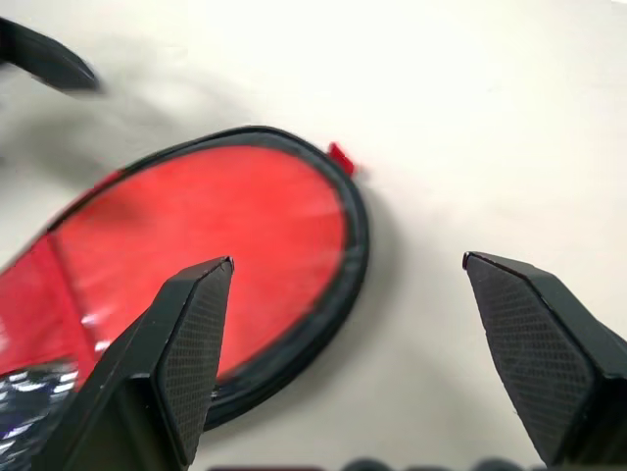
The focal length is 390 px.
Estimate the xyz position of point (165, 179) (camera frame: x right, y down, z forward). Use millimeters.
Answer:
(-94, -38, 249)

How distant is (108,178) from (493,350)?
258mm

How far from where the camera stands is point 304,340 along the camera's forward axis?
0.176 metres

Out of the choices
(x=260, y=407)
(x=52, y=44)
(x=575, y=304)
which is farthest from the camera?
(x=52, y=44)

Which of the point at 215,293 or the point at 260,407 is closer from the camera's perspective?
the point at 215,293

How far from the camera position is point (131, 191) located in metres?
0.247

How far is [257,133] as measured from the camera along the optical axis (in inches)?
10.36

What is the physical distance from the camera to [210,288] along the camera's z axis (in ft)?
0.278

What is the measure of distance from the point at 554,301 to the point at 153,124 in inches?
12.08

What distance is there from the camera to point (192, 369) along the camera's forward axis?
7.2 centimetres

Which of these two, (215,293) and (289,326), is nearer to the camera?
(215,293)

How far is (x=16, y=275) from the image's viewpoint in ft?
0.722

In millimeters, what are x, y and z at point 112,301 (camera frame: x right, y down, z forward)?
(-107, 34, 207)

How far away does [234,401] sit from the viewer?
0.550 ft

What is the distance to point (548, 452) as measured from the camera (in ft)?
0.223

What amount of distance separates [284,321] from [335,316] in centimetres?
2.4

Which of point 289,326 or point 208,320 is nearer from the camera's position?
point 208,320

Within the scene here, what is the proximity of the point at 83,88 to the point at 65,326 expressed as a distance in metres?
0.148

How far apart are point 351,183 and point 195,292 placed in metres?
0.156

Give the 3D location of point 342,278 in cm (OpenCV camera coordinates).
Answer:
(1.6, 1.9, 18.8)

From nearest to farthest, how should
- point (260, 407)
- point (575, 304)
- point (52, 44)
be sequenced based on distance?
point (575, 304) < point (260, 407) < point (52, 44)

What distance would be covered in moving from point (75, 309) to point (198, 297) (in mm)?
168

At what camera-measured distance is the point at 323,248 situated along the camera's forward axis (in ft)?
0.651
